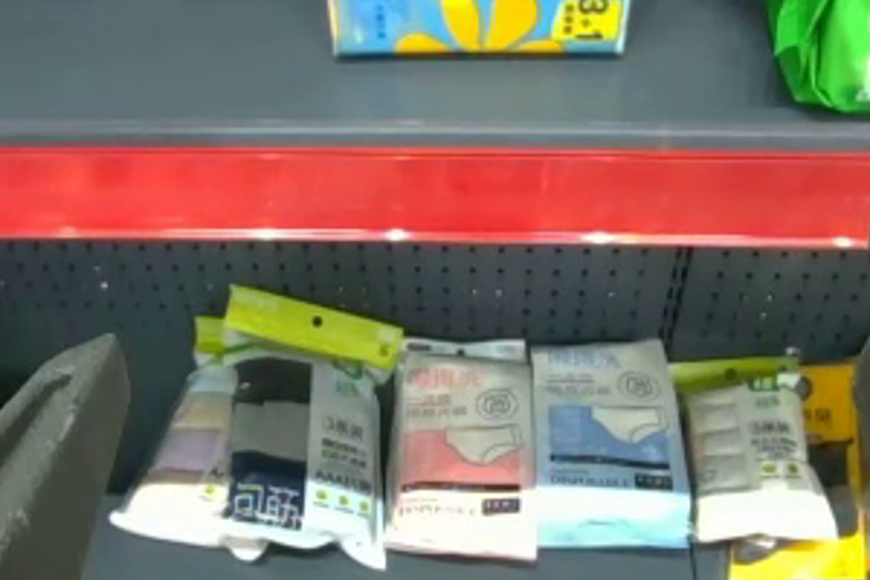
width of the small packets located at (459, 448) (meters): 0.111
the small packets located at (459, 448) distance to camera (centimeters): 78.1
